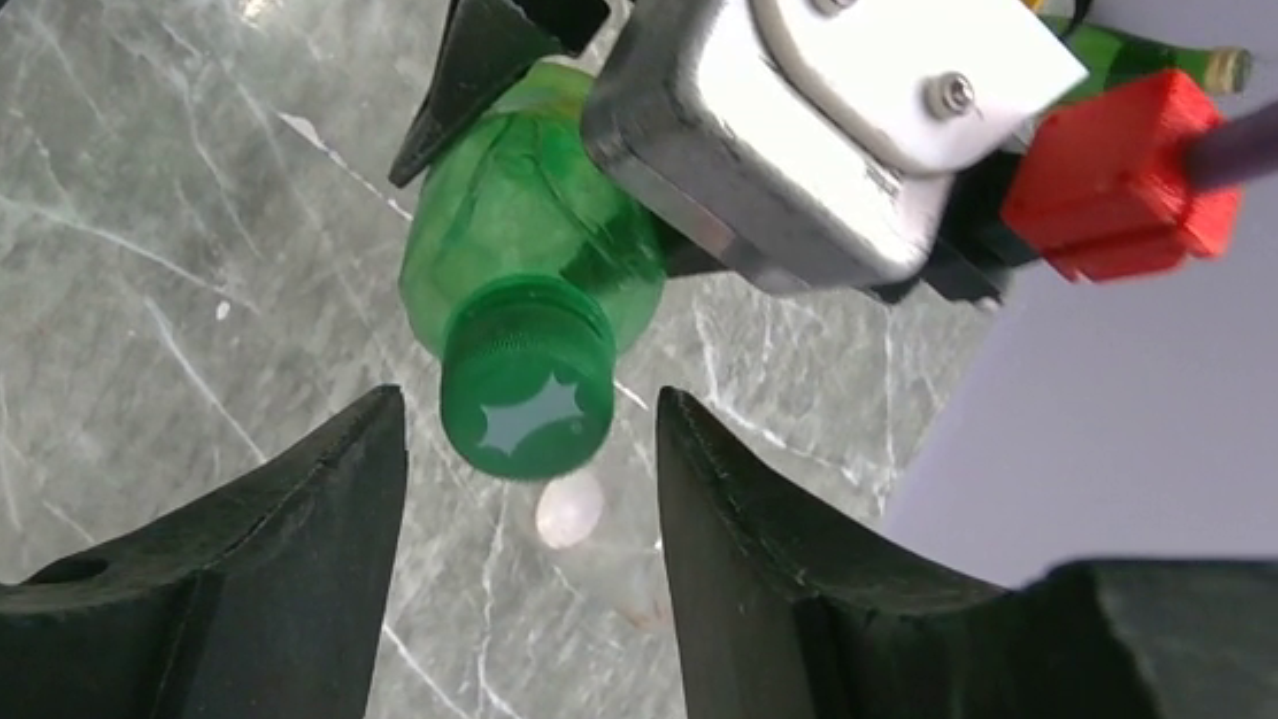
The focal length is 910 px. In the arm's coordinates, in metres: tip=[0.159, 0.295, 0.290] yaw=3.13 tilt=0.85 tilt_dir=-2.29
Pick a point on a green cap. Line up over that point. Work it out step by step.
Green cap: at (529, 343)
Going straight down, the gripper lands at: (512, 401)
Gap right in the image ≈ 0.004 m
Gap up in the image ≈ 0.009 m
Image right, in the arm's axes = (cos(yaw), sin(yaw)) = (cos(3.13), sin(3.13)) = (-1.000, 0.012)
Image up, in the arm's axes = (-sin(yaw), cos(yaw)) = (-0.012, -1.000)
Move = gap right × image right + gap up × image up = 0.004 × (-1.000, 0.012) + 0.009 × (-0.012, -1.000) = (-0.004, -0.009) m
Goal = tip + move = (0.159, 0.295) + (-0.004, -0.009) = (0.155, 0.286) m
Distance to move = √((-0.004)² + (-0.009)²) = 0.010 m
Lined up already (within 0.02 m)? 0.010 < 0.02, so yes
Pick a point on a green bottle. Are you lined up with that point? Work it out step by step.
Green bottle: at (559, 233)
Going straight down, the gripper lands at: (512, 401)
Gap right in the image ≈ 0.036 m
Gap up in the image ≈ 0.018 m
Image right, in the arm's axes = (cos(yaw), sin(yaw)) = (cos(3.13), sin(3.13)) = (-1.000, 0.012)
Image up, in the arm's axes = (-sin(yaw), cos(yaw)) = (-0.012, -1.000)
Move = gap right × image right + gap up × image up = 0.036 × (-1.000, 0.012) + 0.018 × (-0.012, -1.000) = (-0.036, -0.018) m
Goal = tip + move = (0.159, 0.295) + (-0.036, -0.018) = (0.123, 0.277) m
Distance to move = √((-0.036)² + (-0.018)²) = 0.040 m
Lined up (within 0.02 m)? 0.040 ≥ 0.02, so no
